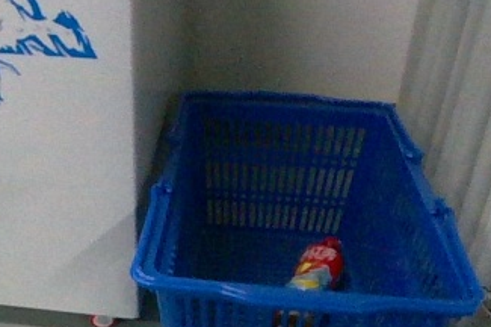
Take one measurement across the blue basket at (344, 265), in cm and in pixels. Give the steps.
Real span ~ 33.4 cm
Endpoints: (140, 245), (476, 279)
Apparent span = sqrt((476 - 140)**2 + (279 - 245)**2) = 338 px
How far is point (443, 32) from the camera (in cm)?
83.5
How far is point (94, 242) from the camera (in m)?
0.754
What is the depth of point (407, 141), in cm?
79.1
